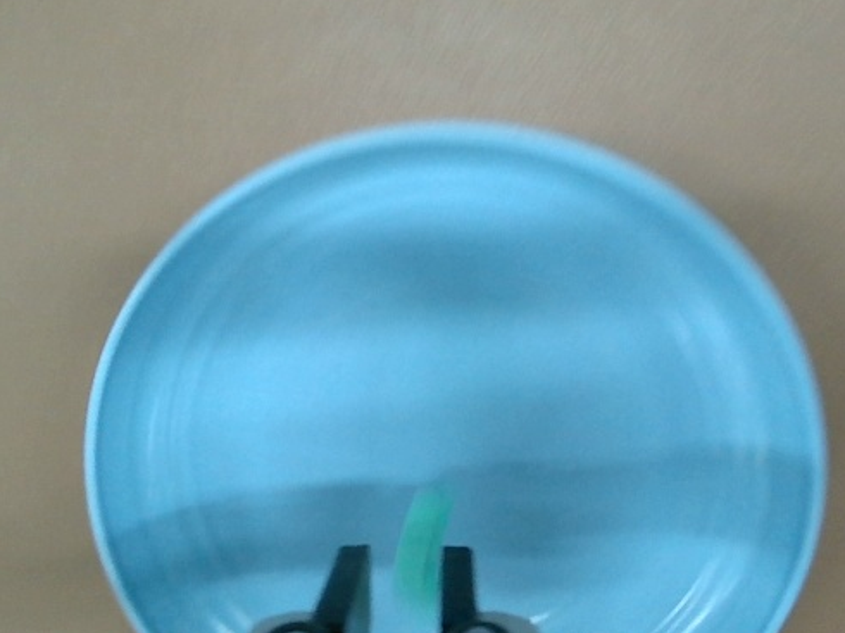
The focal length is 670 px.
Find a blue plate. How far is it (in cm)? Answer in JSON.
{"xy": [487, 313], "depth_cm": 18.5}
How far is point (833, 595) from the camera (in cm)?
20.8
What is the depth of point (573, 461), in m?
0.193
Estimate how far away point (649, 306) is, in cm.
17.7
